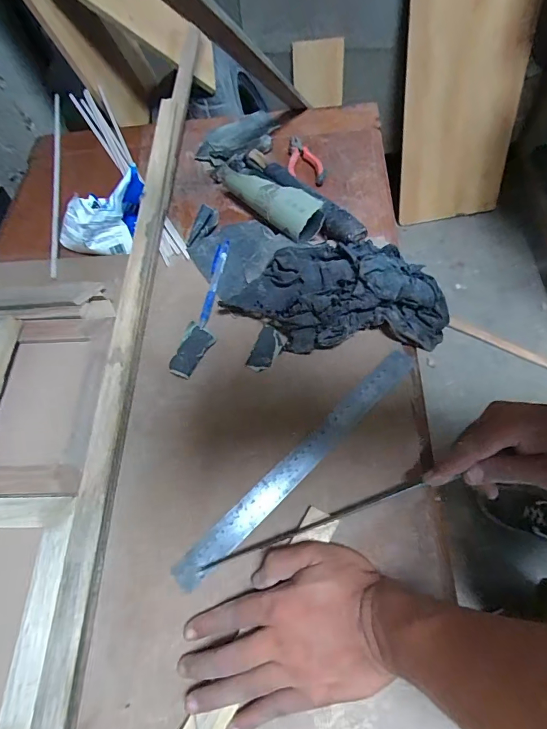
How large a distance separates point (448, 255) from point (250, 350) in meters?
1.196

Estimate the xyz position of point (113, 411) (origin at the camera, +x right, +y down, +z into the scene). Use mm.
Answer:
(-172, 50, 419)

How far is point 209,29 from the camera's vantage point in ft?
1.221

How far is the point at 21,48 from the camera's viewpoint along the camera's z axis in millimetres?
683

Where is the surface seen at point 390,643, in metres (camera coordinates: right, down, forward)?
(0.081, 0.193, 0.269)

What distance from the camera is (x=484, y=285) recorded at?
1.314 m

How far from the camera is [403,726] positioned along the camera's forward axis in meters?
0.299

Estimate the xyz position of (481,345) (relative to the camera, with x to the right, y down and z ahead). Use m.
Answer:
(0.661, -0.060, 1.240)

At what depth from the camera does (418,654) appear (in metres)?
0.243

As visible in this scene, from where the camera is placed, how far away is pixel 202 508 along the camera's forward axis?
38.9 centimetres

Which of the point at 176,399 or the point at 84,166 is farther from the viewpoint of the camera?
the point at 84,166

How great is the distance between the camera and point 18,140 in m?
0.844

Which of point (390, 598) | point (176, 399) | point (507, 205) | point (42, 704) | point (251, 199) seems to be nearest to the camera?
point (390, 598)

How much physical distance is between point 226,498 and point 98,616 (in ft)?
0.496

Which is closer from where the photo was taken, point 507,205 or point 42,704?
point 42,704

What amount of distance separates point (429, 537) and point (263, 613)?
0.165m

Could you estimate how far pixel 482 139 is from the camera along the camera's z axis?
1342mm

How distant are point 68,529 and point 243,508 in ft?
0.548

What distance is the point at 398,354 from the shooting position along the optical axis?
0.440 metres

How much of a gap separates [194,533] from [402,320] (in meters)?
0.311

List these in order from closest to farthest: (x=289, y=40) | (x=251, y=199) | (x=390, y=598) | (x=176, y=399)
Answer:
1. (x=390, y=598)
2. (x=176, y=399)
3. (x=251, y=199)
4. (x=289, y=40)

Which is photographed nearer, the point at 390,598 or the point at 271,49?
the point at 390,598

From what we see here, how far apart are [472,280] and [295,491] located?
1222 mm
